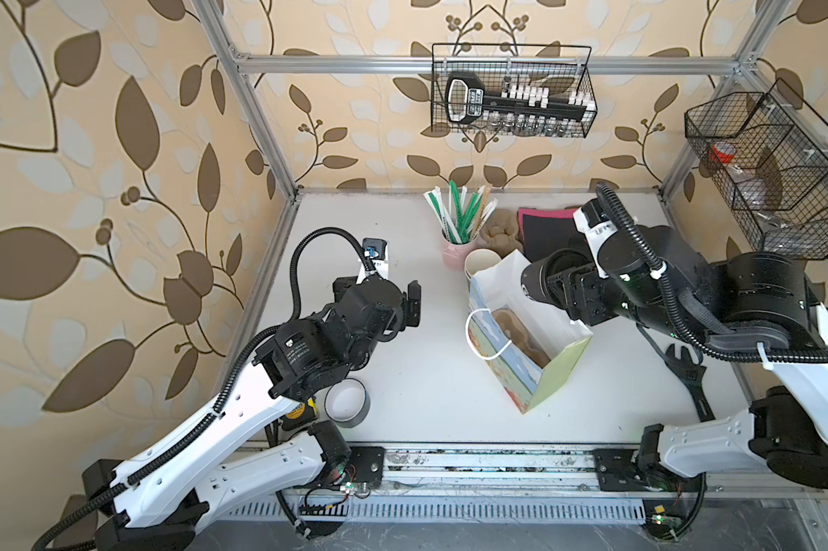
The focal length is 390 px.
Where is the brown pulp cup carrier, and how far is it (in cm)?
(514, 329), 90.6 cm
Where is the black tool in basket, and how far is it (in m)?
(466, 99), 0.857 m
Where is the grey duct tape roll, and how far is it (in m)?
(347, 402), 0.841 m
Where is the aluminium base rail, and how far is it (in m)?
(371, 469), 0.752 m
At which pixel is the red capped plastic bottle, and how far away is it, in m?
(722, 151), 0.889 m
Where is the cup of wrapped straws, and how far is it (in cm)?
(459, 214), 99.1 cm
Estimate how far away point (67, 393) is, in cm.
55.5
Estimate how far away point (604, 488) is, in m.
0.728
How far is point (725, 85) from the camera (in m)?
0.957
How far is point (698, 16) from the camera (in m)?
0.860
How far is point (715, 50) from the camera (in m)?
0.919
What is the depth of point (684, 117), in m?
0.875
